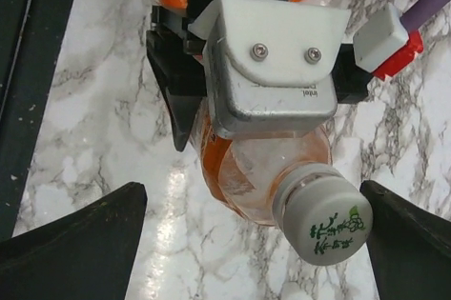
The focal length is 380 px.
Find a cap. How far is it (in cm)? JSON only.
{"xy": [325, 222], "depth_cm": 12.3}
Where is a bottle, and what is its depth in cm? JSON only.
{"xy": [278, 181], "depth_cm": 14.1}
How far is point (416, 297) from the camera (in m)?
0.093
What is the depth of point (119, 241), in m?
0.123
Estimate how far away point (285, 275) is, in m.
0.469
